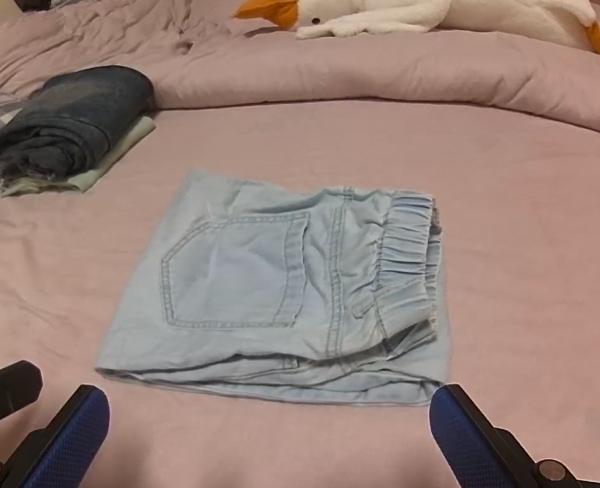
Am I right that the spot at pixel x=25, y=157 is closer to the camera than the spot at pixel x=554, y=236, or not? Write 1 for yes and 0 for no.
0
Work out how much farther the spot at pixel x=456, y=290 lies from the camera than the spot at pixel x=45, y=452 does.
about 0.198 m
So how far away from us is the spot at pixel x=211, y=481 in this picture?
about 0.183 m
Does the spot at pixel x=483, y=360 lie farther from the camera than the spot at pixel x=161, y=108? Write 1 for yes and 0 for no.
0
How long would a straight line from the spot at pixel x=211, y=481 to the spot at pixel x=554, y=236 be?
about 0.317 m
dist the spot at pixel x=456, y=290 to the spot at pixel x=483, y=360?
about 0.059 m
